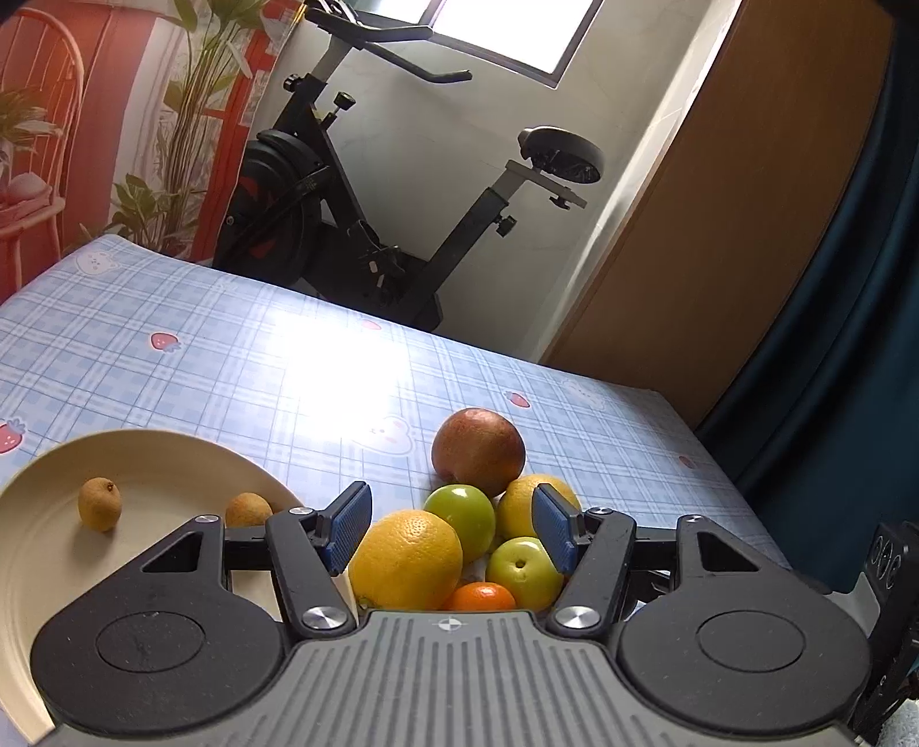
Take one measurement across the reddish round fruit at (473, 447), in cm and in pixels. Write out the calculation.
Real span ≈ 6.6 cm
Edges: (435, 434), (523, 466)
Span in the image = √((523 - 435)² + (466 - 434)²) = 94 px
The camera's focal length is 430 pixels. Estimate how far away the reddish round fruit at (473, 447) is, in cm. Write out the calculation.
Depth = focal length · real span / span in the image = 430 · 6.6 / 94 = 30.2 cm
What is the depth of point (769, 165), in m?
0.50
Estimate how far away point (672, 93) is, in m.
0.74
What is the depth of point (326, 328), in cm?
42.0
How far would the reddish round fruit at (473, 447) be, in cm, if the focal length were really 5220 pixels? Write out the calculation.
Depth = focal length · real span / span in the image = 5220 · 6.6 / 94 = 366.5 cm
